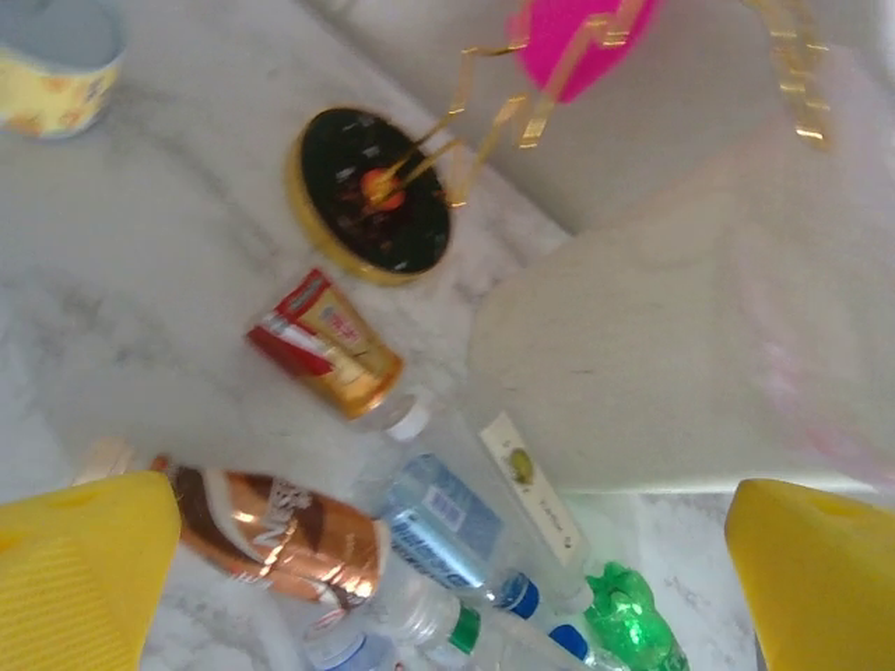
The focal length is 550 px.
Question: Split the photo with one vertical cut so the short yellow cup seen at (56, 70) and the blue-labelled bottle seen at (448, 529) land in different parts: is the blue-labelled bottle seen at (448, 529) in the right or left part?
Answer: right

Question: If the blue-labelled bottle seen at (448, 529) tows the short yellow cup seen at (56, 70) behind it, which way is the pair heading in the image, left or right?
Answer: right

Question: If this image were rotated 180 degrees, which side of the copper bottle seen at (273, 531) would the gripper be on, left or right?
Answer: left

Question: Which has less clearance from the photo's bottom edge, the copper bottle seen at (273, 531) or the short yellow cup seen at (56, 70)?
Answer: the copper bottle

